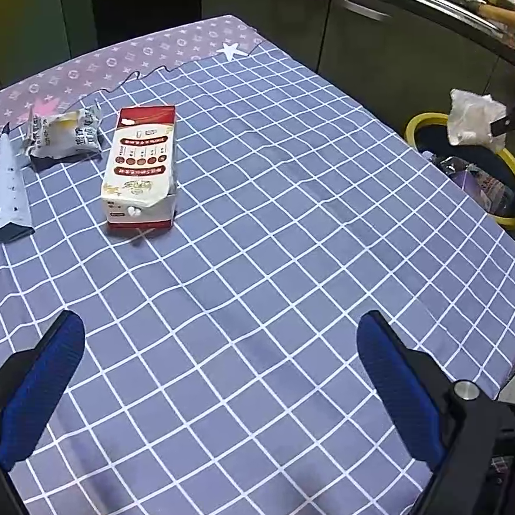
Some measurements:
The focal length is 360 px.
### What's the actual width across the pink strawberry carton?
This image doesn't seem to have a pink strawberry carton in it.

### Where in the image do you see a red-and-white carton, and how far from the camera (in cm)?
x=141, y=172, 26.7 centimeters

